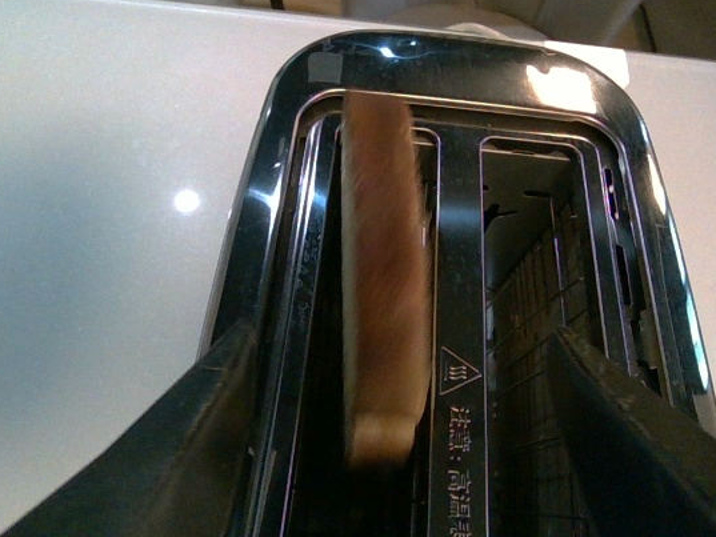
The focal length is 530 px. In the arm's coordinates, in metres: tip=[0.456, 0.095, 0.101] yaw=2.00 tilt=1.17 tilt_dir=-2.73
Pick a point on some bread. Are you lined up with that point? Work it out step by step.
Bread: at (380, 284)
Where the gripper would land if lowered vertically: (391, 365)
Gap right in the image: about -0.003 m
Gap up in the image: about 0.017 m
Image right, in the arm's axes = (cos(yaw), sin(yaw)) = (cos(2.00), sin(2.00)) = (-0.416, 0.909)
Image up, in the arm's axes = (-sin(yaw), cos(yaw)) = (-0.909, -0.416)
Move = gap right * image right + gap up * image up = -0.003 * (-0.416, 0.909) + 0.017 * (-0.909, -0.416) = (-0.014, -0.010) m
New position = tip + move = (0.456, 0.095) + (-0.014, -0.010) = (0.442, 0.085) m
Length of the move = sqrt((-0.014)^2 + (-0.010)^2) = 0.017 m
Lined up (within 0.02 m)? 0.017 < 0.02, so yes
